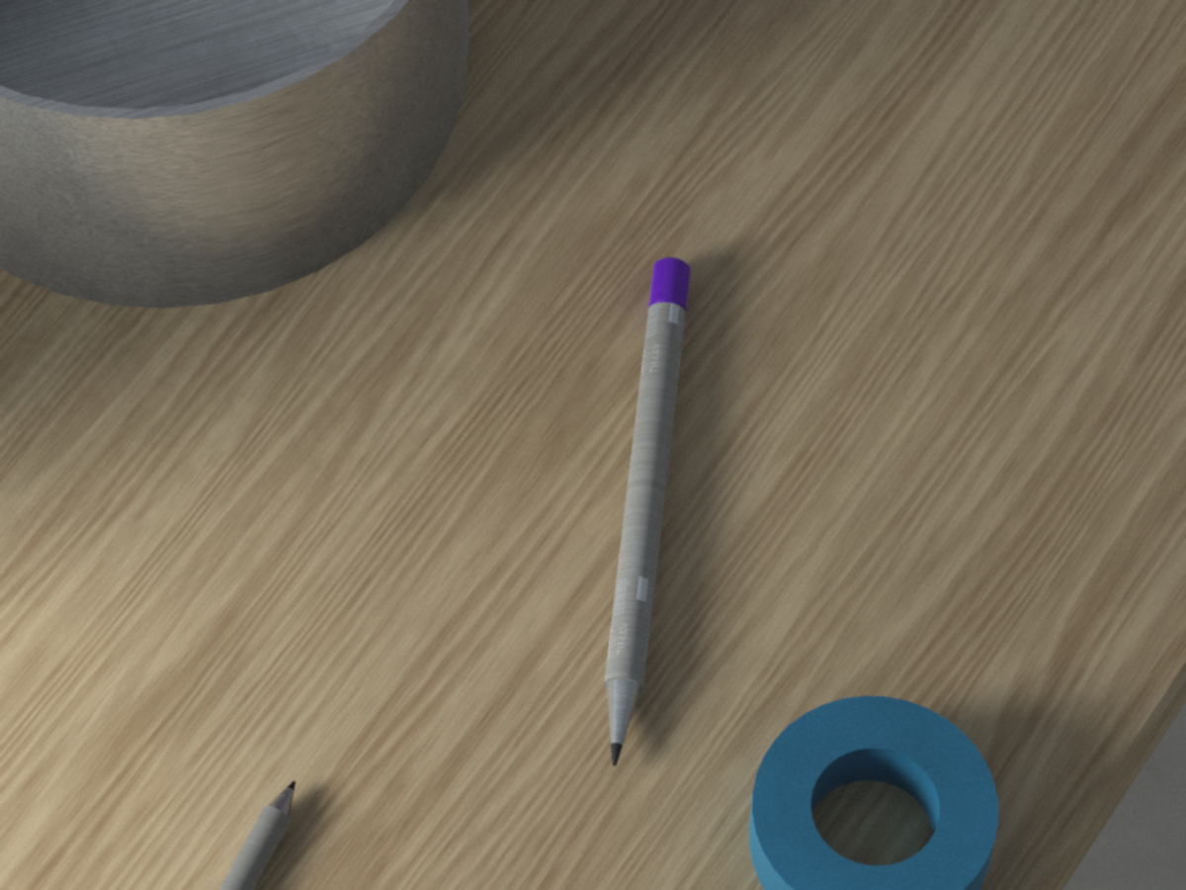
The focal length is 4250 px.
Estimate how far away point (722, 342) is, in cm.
114.1
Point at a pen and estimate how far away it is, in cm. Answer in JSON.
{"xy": [645, 495], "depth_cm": 110.6}
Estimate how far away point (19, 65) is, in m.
1.178
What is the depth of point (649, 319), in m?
1.136
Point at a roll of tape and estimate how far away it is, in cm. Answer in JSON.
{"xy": [882, 755], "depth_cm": 106.5}
